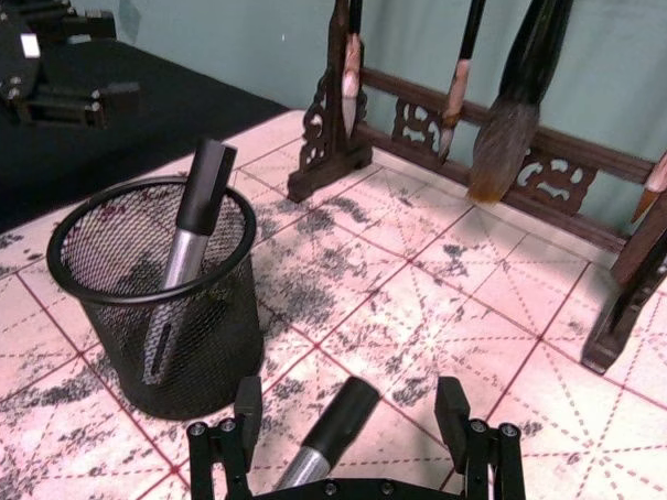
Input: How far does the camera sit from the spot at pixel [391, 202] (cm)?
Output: 38.3 centimeters
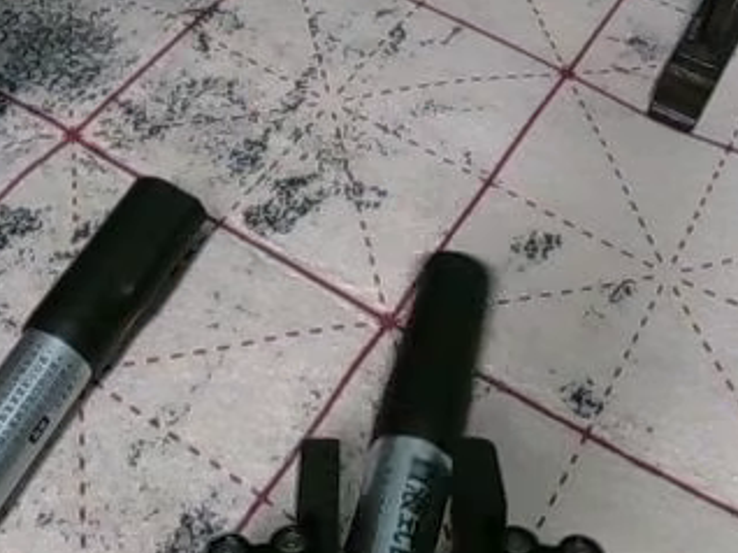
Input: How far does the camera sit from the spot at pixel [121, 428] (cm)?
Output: 19.8 centimeters
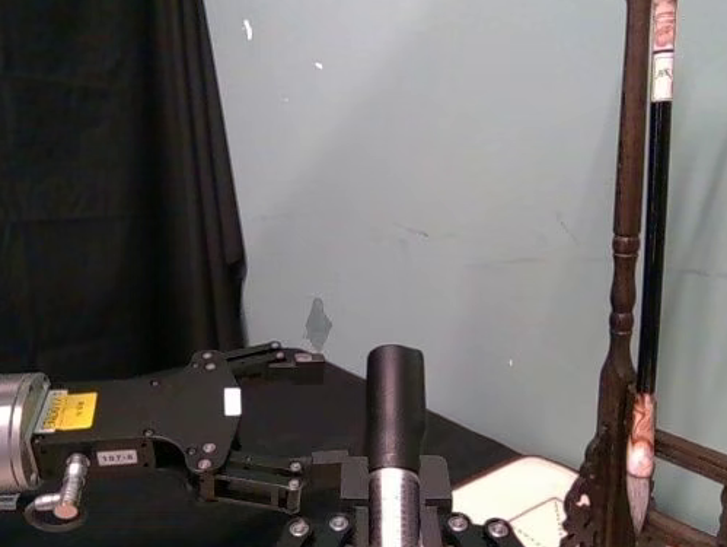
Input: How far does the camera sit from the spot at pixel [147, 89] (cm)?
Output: 84.8 centimeters
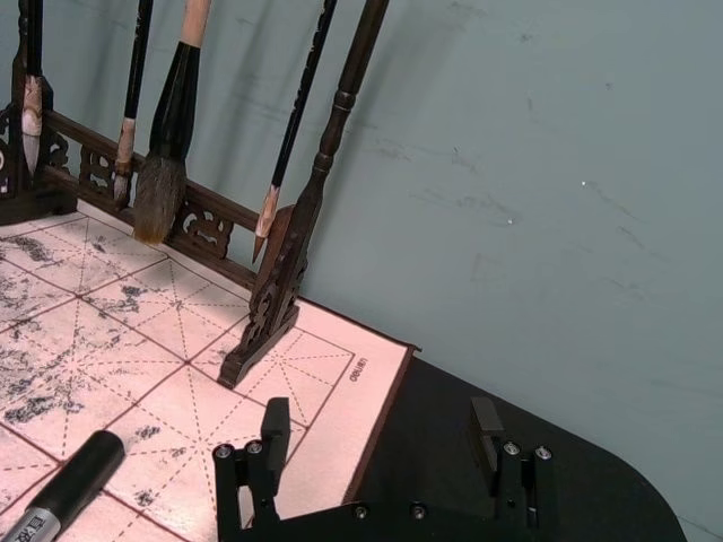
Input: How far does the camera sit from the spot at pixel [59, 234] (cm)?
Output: 39.6 centimeters
